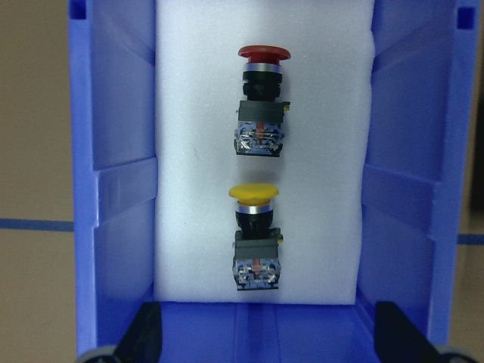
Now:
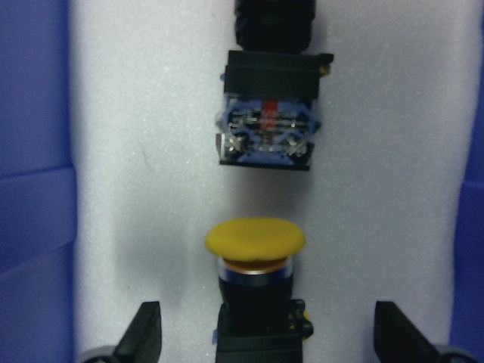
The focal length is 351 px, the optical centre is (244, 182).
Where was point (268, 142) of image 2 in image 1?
[259, 143]
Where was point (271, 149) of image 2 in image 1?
[261, 147]
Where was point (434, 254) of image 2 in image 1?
[350, 203]
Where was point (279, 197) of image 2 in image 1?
[266, 172]
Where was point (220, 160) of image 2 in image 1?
[236, 152]
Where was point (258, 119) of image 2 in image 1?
[254, 132]
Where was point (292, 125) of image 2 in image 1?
[271, 135]
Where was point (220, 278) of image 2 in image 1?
[236, 211]
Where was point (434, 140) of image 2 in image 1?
[348, 141]
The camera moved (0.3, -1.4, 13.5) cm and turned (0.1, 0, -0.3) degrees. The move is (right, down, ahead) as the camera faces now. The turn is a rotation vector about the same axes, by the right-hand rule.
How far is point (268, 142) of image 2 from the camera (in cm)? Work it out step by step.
Same point in image 1: (259, 143)
Lens distortion: small
With the camera's turn undone = (259, 143) rotated by (-0.1, 0, 0.3) degrees = (259, 144)
Shift in x = 259 - 268 = -9 px, too small to triangulate
Depth by eye ≈ 12.2 cm
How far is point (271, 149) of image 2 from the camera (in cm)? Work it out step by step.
Same point in image 1: (261, 147)
Lens distortion: small
With the camera's turn undone = (261, 147) rotated by (-0.1, 0, 0.3) degrees = (261, 148)
Shift in x = 261 - 271 = -10 px
Pixels from centre = 261 - 244 = 17 px
Depth = (focal length · move right - pixels from centre · move ahead) / shift = (351 · 0.3 - 17 · 13.5) / (-10) = (105.3 - 229.5) / (-10) = -124.2 / (-10) = 12.4 cm
